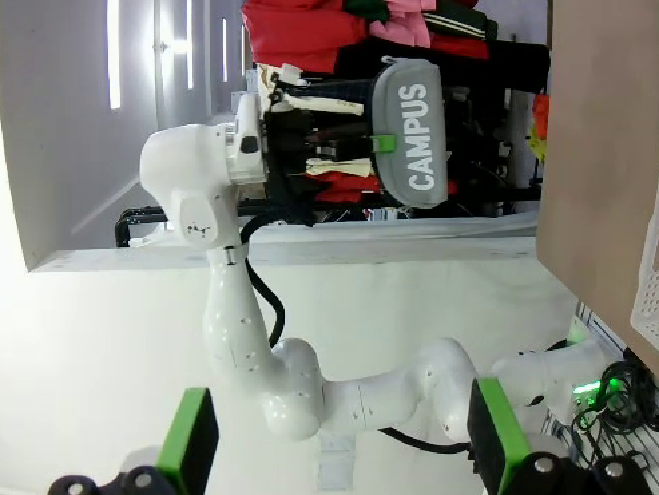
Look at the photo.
Seen from the camera, which is farther off, point (532, 332) or point (6, 237)?
point (532, 332)

Along the viewing direction, how far away is point (349, 202)? I need it in m.
1.98 m

What's the depth to point (7, 131)? I need it in m.
1.65 m

Which of the two, point (512, 229) or point (612, 434), is further from the camera?
point (512, 229)

How far does point (612, 434) sit from point (7, 131)? I need it in m.
2.24 m

